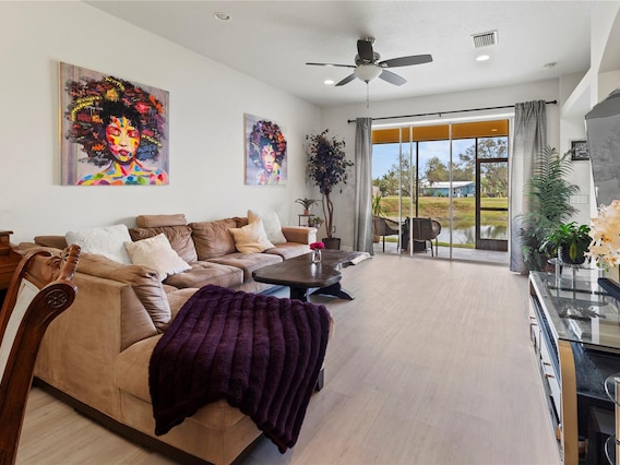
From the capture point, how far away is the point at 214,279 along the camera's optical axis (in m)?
3.38

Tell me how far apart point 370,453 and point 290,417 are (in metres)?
0.44

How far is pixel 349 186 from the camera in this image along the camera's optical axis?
7.14m

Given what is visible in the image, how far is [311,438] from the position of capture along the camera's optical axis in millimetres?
1820

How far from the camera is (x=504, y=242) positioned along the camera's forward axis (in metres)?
6.82

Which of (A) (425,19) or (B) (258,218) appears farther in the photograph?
(B) (258,218)

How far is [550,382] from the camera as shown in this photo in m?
1.97

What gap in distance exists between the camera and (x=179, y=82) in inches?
167

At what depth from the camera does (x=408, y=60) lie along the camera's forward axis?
12.3 ft

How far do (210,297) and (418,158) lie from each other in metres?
5.53

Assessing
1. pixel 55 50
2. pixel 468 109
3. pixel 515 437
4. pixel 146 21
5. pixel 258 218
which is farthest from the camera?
pixel 468 109

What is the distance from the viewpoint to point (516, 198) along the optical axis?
18.6 ft

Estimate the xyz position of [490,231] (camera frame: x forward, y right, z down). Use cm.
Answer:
(671, 338, -1)

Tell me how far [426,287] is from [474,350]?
74.6 inches

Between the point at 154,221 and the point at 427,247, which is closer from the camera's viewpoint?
the point at 154,221

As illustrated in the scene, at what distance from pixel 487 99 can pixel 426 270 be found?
9.77ft

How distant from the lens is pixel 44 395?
2214 millimetres

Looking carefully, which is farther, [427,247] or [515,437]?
[427,247]

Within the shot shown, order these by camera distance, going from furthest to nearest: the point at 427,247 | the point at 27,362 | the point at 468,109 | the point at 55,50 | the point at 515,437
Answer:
the point at 427,247, the point at 468,109, the point at 55,50, the point at 515,437, the point at 27,362

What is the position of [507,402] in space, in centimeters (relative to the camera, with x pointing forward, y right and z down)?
(212, 117, 100)

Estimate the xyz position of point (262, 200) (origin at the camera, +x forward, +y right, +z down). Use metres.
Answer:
(5.80, -0.77, -0.52)

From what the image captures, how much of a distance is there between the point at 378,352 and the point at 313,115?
5.43 meters

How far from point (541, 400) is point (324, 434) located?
1342mm
